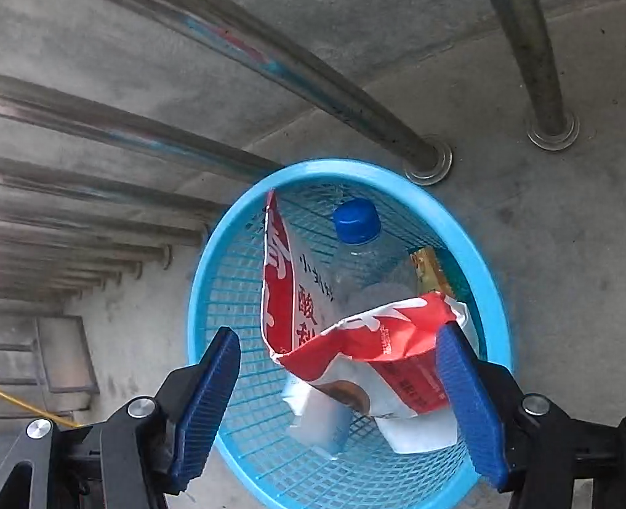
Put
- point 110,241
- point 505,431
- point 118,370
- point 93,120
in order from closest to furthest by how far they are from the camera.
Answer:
point 505,431, point 93,120, point 110,241, point 118,370

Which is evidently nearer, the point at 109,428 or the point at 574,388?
the point at 109,428

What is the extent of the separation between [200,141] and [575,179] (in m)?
0.38

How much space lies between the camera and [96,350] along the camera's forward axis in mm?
1098

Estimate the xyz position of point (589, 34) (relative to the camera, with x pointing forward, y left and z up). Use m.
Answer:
(0.290, -0.313, 0.249)

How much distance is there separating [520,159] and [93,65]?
1.624 ft

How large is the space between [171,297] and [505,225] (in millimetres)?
656

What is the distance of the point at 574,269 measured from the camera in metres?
0.30

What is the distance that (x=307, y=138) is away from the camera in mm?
541

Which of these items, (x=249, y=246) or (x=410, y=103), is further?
(x=410, y=103)

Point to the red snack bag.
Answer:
[370, 344]

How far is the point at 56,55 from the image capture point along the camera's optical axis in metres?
0.32

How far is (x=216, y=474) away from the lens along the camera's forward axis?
638 millimetres

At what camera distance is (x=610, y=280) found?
280 millimetres

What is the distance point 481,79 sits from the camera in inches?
14.79

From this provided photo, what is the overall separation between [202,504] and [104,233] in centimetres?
60.8

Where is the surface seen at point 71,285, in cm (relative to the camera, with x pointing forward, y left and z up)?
(112.3, 84.0, -11.7)

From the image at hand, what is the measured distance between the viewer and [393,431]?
0.27 metres

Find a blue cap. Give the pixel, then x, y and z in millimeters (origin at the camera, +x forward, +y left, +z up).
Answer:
(356,221), at (248, -29, 22)
